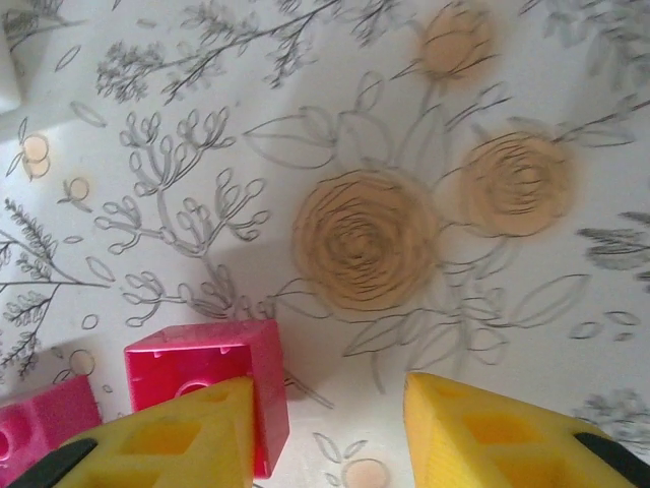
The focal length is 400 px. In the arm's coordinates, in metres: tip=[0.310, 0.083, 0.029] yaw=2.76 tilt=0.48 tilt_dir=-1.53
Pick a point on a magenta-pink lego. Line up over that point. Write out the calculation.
Magenta-pink lego: at (39, 419)
Going straight down, the gripper lands at: (344, 372)
Gap right in the image ≈ -0.081 m
Gap up in the image ≈ -0.012 m
Image right, in the arm's axes = (cos(yaw), sin(yaw)) = (cos(2.76), sin(2.76)) = (-0.928, 0.372)
Image up, in the arm's axes = (-sin(yaw), cos(yaw)) = (-0.372, -0.928)
Move = gap right * image right + gap up * image up = -0.081 * (-0.928, 0.372) + (-0.012) * (-0.372, -0.928) = (0.080, -0.019) m
Target = tip + move = (0.310, 0.083) + (0.080, -0.019) = (0.390, 0.064) m
Distance to move = sqrt(0.080^2 + (-0.019)^2) = 0.082 m
Lined up before moving (within 0.02 m)? 0.082 >= 0.02, so no
